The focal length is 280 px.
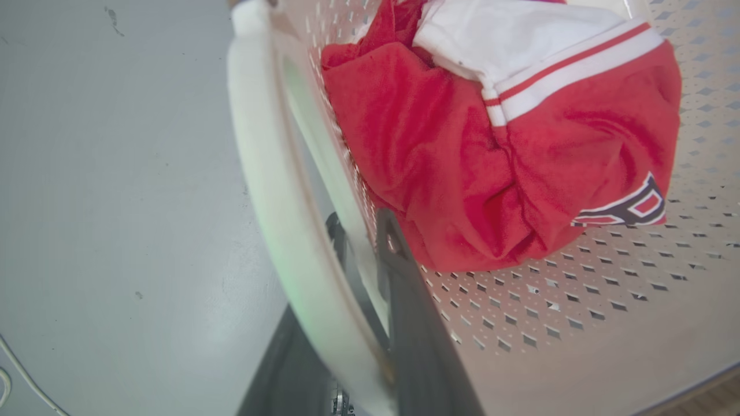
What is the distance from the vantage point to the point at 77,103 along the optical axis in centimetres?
39.4

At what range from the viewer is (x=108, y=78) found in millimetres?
394

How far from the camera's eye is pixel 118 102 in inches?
15.58

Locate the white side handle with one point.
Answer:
(266, 190)

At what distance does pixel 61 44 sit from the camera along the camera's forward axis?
0.378 m

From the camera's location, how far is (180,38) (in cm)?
39.4

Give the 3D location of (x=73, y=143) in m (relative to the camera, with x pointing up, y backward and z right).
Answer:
(0.082, -0.395, -0.434)

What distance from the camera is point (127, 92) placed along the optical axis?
0.395m

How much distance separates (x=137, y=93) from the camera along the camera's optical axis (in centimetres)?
39.3

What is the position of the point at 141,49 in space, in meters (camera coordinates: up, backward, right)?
(0.216, -0.393, -0.327)

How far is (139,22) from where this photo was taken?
0.386m
